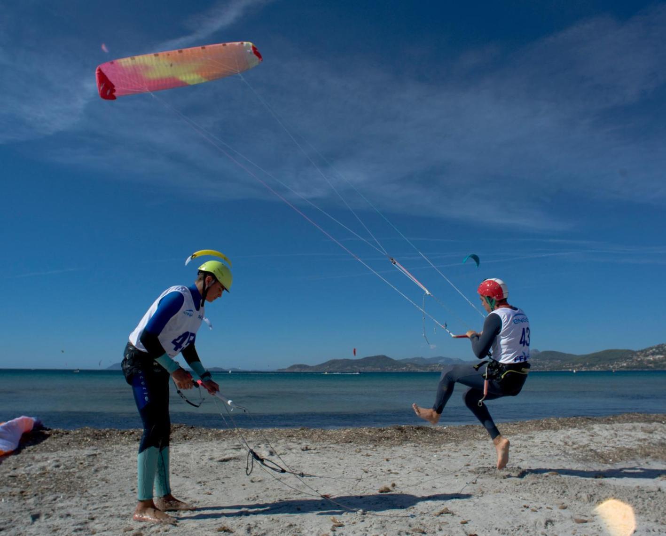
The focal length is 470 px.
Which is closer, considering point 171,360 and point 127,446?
point 171,360

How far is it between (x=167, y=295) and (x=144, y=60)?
190 inches

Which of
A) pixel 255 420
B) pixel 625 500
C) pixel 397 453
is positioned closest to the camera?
pixel 625 500

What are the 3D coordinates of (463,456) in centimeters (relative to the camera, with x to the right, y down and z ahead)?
(185, 266, 659)

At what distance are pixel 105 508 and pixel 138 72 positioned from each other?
626 centimetres

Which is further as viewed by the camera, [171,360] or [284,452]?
[284,452]

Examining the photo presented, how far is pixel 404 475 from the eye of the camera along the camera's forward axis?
5496mm

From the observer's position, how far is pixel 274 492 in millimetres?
4859

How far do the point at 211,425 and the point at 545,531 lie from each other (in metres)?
11.7

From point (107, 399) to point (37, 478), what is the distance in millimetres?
20648

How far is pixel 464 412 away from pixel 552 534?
12738mm

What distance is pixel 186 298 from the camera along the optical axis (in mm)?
4293

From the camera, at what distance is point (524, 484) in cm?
465

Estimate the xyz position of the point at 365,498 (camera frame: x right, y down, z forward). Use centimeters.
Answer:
(32, 225, 455)

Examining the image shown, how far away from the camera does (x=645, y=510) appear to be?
386cm

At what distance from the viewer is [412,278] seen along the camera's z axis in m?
7.81

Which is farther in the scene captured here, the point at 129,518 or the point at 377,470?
the point at 377,470

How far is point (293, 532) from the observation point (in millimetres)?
3604

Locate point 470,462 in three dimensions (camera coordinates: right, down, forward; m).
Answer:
(1.80, 2.54, 6.07)

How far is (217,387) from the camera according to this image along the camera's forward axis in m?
4.56

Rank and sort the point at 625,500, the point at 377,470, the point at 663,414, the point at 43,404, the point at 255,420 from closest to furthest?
the point at 625,500 < the point at 377,470 < the point at 663,414 < the point at 255,420 < the point at 43,404

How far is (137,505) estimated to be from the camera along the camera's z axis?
4309 millimetres

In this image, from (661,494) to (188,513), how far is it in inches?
171
